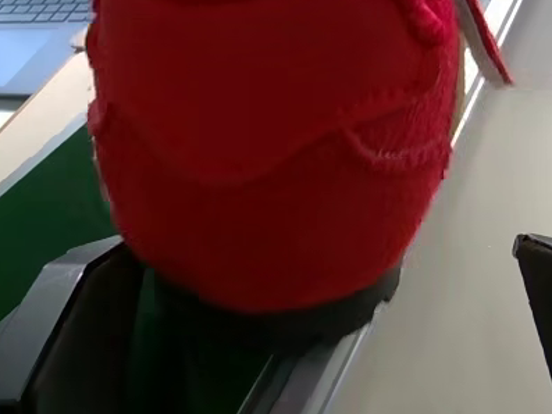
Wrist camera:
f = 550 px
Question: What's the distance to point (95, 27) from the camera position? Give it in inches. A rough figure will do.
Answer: In this image, the depth of point (95, 27) is roughly 3in.

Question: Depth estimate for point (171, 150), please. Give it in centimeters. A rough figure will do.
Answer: Point (171, 150) appears at a camera distance of 7cm.

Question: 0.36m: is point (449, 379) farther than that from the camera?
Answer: nope

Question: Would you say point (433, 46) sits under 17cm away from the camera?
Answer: yep

